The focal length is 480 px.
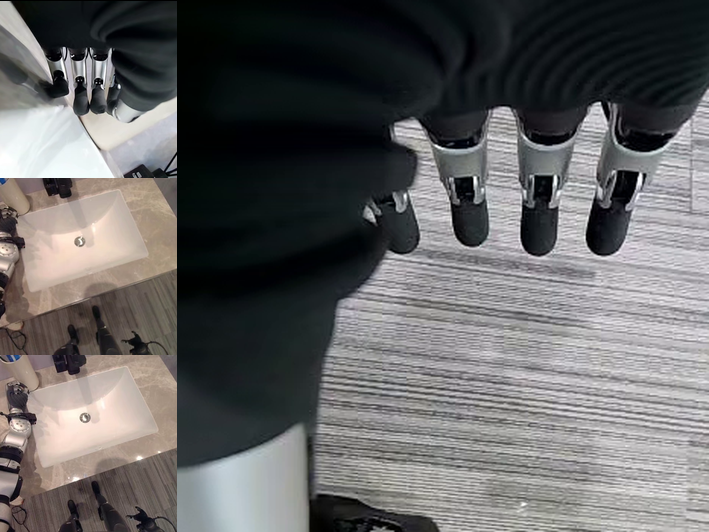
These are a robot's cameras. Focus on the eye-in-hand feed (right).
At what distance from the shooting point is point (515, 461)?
0.529m

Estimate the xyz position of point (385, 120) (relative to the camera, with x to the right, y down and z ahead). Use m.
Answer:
(-0.007, -0.019, 0.067)

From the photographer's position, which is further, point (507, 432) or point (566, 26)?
point (507, 432)

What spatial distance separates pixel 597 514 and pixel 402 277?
0.370 meters

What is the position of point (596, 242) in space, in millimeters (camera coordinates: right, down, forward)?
(61, -10, 188)

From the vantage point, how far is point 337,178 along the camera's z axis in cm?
6.5

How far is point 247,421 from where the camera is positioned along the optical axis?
72 mm

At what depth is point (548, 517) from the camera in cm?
50.4

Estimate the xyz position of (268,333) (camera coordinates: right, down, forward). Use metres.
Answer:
(-0.023, 0.009, 0.067)

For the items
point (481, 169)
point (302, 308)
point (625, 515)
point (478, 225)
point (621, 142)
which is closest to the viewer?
point (302, 308)

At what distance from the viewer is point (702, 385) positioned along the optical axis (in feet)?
1.792

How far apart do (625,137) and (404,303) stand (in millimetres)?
508

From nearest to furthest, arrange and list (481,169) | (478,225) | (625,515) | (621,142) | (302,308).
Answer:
1. (302,308)
2. (621,142)
3. (481,169)
4. (478,225)
5. (625,515)

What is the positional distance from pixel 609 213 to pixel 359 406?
468mm

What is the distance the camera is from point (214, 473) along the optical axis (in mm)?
72

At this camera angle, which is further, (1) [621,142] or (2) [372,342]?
(2) [372,342]

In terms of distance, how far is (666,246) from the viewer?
2.029 ft

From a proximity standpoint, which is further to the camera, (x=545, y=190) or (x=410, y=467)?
(x=410, y=467)

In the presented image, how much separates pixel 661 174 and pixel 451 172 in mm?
594

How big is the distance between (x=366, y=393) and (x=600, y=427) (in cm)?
28.3

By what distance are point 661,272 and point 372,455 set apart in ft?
1.408

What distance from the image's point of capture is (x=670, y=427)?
0.530 m

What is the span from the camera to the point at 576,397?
21.69 inches
